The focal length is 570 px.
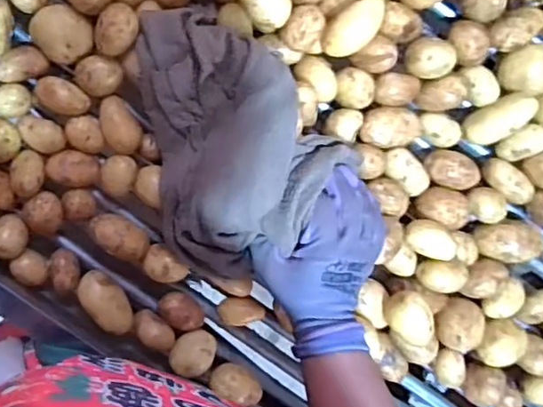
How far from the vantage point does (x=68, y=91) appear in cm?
47.0

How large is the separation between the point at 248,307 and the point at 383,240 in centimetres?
13.7

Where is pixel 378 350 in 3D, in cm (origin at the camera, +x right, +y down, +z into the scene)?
(8.8, 13.2, 56.5)

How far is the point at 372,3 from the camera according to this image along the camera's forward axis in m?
0.50

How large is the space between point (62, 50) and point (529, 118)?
1.384 feet

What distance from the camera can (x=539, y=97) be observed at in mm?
581

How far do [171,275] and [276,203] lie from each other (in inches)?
4.81

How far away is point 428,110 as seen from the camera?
0.57 m

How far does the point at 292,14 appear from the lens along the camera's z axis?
0.49m

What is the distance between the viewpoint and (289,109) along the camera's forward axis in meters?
0.47

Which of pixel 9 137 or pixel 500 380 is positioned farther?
pixel 500 380

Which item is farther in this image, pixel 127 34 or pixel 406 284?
pixel 406 284

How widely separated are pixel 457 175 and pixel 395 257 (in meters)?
0.09

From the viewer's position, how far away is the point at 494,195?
58.2cm

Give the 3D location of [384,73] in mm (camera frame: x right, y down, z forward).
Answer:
(93, -119, 543)

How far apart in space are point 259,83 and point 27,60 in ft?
0.67

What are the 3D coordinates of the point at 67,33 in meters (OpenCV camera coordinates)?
(-0.178, -0.149, 0.460)

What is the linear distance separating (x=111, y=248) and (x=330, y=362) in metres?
0.20

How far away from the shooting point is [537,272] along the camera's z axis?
634 millimetres

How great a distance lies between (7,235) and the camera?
0.47 metres
